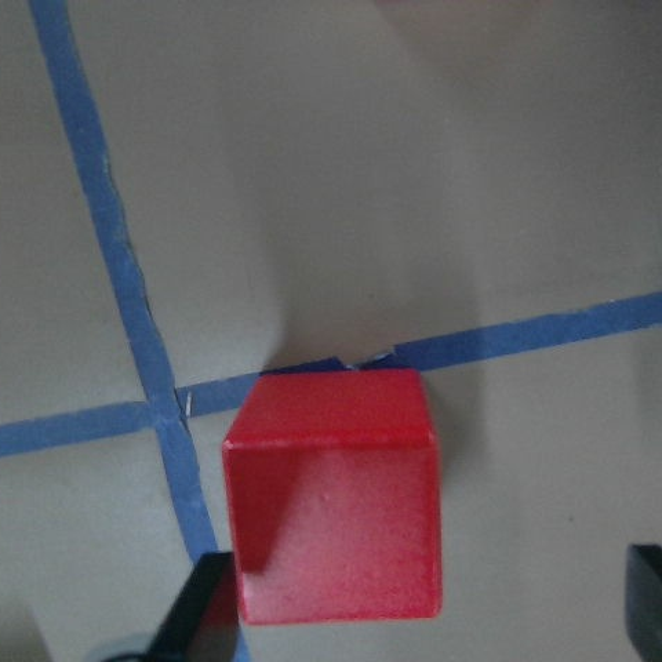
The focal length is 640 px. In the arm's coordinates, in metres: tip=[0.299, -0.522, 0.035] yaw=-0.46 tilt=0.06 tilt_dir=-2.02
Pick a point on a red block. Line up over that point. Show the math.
Red block: at (337, 504)
Spot straight below the gripper: (426, 561)
Offset right in the picture ≈ -0.021 m
Offset up in the picture ≈ 0.020 m
Picture right, in the arm's axes = (cos(yaw), sin(yaw)) = (cos(-0.46), sin(-0.46)) = (0.896, -0.444)
Picture up, in the arm's axes = (-sin(yaw), cos(yaw)) = (0.444, 0.896)
Move = offset right × picture right + offset up × picture up = -0.021 × (0.896, -0.444) + 0.020 × (0.444, 0.896) = (-0.010, 0.027) m
Target = tip + move = (0.299, -0.522) + (-0.010, 0.027) = (0.289, -0.495) m
Distance to move = √((-0.010)² + 0.027²) = 0.029 m
Lined up to begin with (within 0.02 m)? 0.029 ≥ 0.02, so no
